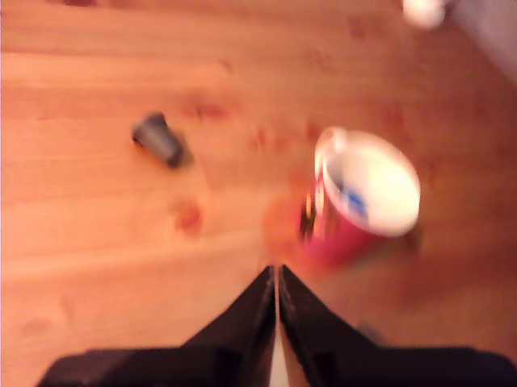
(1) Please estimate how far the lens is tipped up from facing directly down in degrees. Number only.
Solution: 38
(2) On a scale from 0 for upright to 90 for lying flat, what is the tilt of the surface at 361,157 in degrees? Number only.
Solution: 11
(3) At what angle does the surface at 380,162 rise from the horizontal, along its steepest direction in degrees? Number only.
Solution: 78
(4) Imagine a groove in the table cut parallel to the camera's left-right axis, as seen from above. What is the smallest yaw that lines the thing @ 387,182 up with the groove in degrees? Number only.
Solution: 72
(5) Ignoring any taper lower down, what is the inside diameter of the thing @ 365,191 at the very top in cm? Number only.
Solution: 7.6
